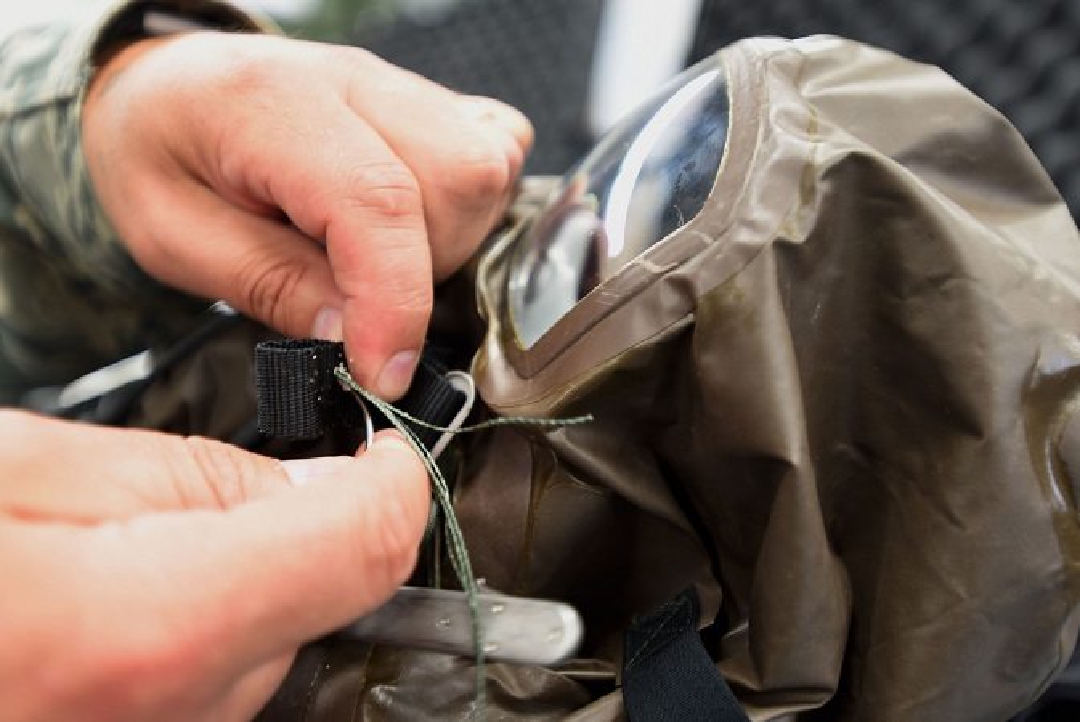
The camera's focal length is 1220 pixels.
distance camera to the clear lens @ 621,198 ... 33.6cm
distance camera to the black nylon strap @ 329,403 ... 32.1cm
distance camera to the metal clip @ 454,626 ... 29.0cm
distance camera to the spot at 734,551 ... 31.7cm
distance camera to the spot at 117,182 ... 37.4cm
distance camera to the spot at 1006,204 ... 32.1cm
